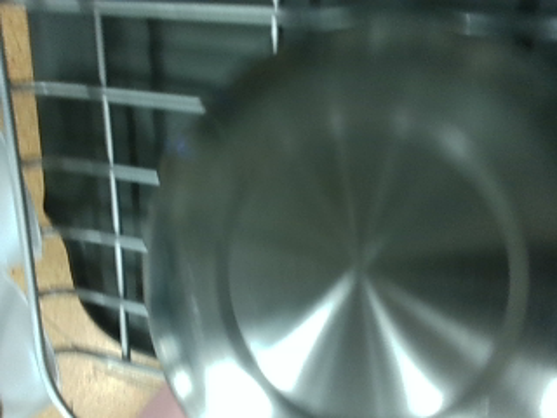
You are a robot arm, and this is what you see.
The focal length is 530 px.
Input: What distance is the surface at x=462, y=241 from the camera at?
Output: 11.4 centimeters.
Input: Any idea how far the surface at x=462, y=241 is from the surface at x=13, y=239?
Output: About 17.4 centimeters.
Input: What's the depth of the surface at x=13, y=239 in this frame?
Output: Looks like 21.0 centimeters.
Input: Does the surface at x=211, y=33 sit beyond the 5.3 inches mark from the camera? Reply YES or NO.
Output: YES
